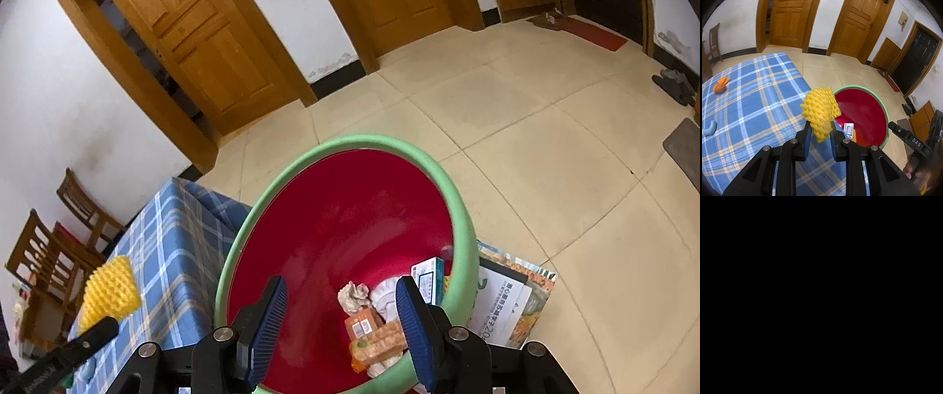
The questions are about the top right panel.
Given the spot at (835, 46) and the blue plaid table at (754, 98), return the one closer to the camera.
The blue plaid table at (754, 98)
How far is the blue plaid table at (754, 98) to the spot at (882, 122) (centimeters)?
40.9 centimeters
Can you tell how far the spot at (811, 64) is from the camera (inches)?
52.5 inches
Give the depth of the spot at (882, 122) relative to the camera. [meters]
0.286 meters
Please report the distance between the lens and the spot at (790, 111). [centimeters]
18.0 centimeters
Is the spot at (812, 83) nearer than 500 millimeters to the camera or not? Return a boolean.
False
